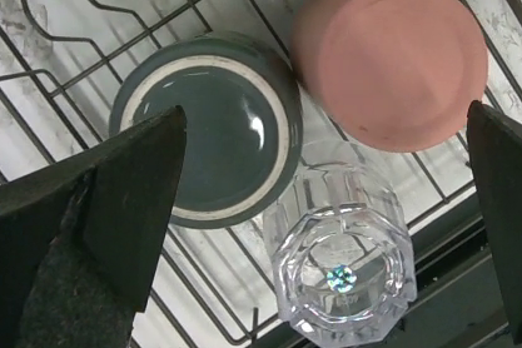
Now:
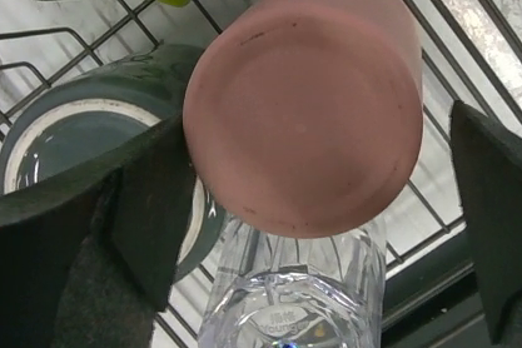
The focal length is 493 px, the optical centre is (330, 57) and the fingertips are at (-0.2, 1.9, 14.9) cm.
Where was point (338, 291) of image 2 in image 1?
[387, 221]
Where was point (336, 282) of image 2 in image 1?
[385, 216]
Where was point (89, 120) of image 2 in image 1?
[201, 73]
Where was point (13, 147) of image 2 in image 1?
[132, 92]
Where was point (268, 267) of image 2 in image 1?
[329, 204]
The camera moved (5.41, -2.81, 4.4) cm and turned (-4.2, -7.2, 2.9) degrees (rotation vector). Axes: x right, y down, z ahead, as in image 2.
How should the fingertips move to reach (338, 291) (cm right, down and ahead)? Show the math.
Match in image 1: (387, 221)
Lens distortion: small
Corrected for the turn = (387, 221) rotated by (4.2, 7.2, -2.9) degrees = (457, 180)
Parallax in x = 457 - 338 = 119 px
Pixels from centre = 457 - 330 = 127 px
Depth = (focal length * move right - pixels from centre * move ahead) / parallax = (493 * 5.41 - 127 * 4.4) / 119 = (2667.13 - 558.8) / 119 = 2108.33 / 119 = 17.7 cm
Right of the camera = (x - centre x) * depth / focal length = (338 - 330) * 17.7 / 493 = 0.3 cm
Down from the camera = (y - centre y) * depth / focal length = (291 - 57) * 17.7 / 493 = 8.4 cm
From the fingertips = (right, down, depth) - fingertips = (0.3, 8.4, 17.7) - (-0.2, 1.9, 14.9) = (0.5, 6.5, 2.8) cm
Between the fingers? no
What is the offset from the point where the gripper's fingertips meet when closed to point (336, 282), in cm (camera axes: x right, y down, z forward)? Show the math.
Match in image 1: (385, 216)
Lens distortion: small
Corrected for the turn = (385, 216) rotated by (4.2, 7.2, -2.9) degrees = (454, 176)
Parallax in x = 454 - 336 = 118 px
Pixels from centre = 454 - 330 = 124 px
Depth = (focal length * move right - pixels from centre * move ahead) / parallax = (493 * 5.41 - 124 * 4.4) / 118 = (2667.13 - 545.6) / 118 = 2121.53 / 118 = 18.0 cm
Right of the camera = (x - centre x) * depth / focal length = (336 - 330) * 18.0 / 493 = 0.2 cm
Down from the camera = (y - centre y) * depth / focal length = (282 - 57) * 18.0 / 493 = 8.2 cm
From the fingertips = (right, down, depth) - fingertips = (0.2, 8.2, 18.0) - (-0.2, 1.9, 14.9) = (0.4, 6.3, 3.1) cm
Between the fingers? no
